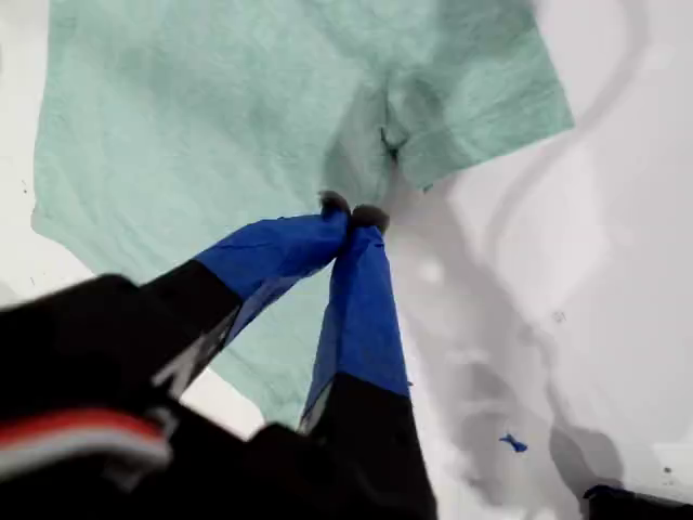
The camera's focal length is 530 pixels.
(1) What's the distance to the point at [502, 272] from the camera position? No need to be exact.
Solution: About 24 cm.
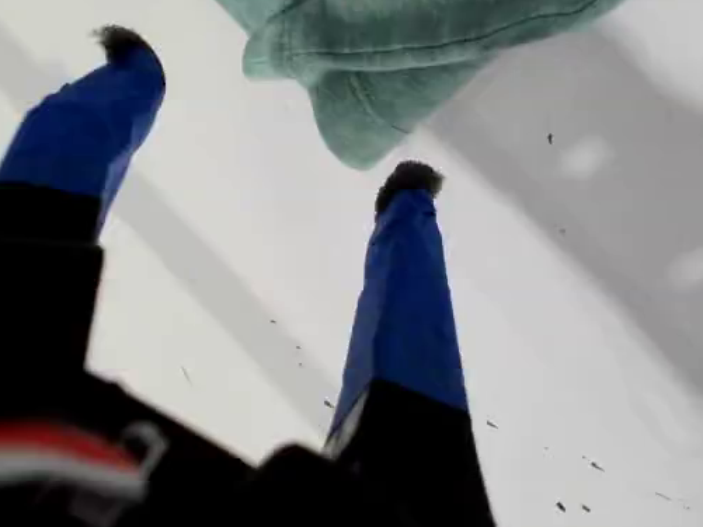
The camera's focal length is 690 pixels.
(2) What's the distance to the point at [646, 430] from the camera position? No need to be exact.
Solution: About 19 cm.
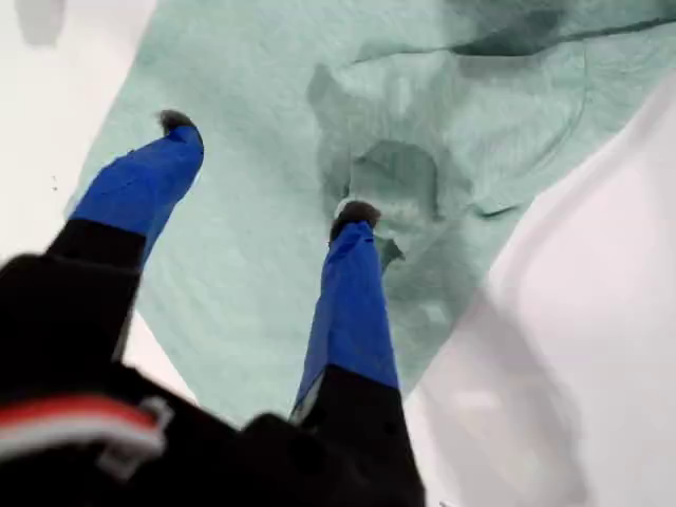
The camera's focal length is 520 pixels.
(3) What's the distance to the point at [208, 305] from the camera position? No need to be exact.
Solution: About 34 cm.
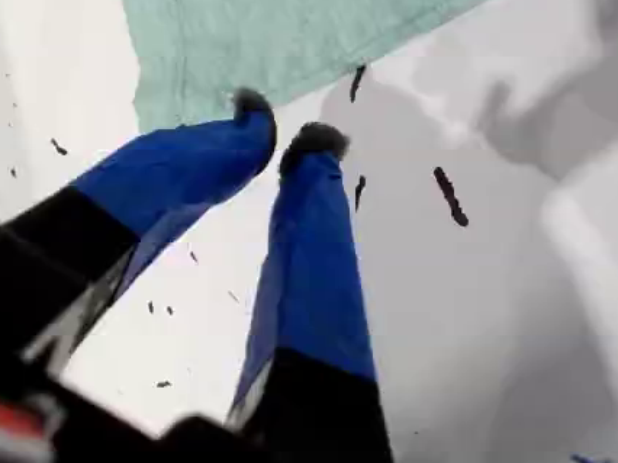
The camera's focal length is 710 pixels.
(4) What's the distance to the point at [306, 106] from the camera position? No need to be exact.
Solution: About 17 cm.
